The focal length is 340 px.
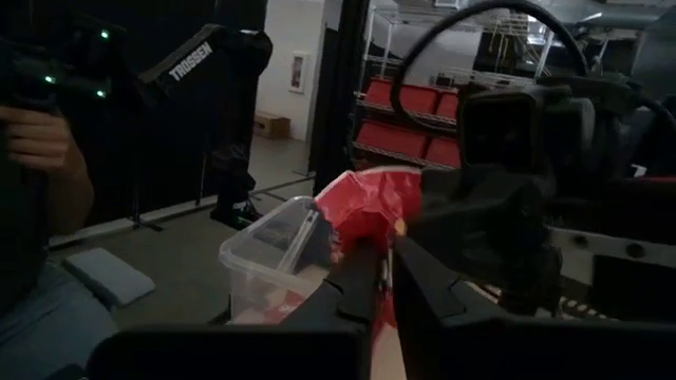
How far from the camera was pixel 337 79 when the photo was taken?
0.570 metres

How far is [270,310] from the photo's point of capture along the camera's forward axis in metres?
0.391

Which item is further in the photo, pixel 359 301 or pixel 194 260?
pixel 194 260

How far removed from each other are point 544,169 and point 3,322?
0.839 meters

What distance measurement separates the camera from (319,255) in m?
0.667

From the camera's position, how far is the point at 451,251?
158mm

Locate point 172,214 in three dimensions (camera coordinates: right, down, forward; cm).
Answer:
(-133.3, 17.9, 271.5)

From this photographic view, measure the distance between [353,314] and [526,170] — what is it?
0.600 feet

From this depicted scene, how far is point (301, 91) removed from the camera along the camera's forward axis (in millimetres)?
4932

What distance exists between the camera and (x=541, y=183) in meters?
0.175

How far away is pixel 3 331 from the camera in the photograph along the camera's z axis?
58.4 centimetres

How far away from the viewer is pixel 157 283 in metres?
1.869

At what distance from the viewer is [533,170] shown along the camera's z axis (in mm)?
199

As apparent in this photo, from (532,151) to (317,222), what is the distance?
472 millimetres

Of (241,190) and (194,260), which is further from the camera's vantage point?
(194,260)

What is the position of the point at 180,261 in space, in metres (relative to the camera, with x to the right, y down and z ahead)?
(-0.996, 0.429, 2.120)

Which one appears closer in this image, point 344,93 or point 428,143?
point 344,93

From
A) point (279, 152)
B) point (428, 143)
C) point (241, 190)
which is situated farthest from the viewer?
point (279, 152)

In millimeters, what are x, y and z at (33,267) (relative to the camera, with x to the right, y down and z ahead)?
(-584, 143, 644)

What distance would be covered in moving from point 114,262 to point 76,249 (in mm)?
1500

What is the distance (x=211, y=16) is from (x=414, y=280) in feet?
8.819

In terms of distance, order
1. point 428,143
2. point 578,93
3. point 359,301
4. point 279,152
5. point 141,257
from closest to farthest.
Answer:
point 359,301
point 578,93
point 141,257
point 428,143
point 279,152

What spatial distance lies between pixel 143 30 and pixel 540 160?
2.323 metres
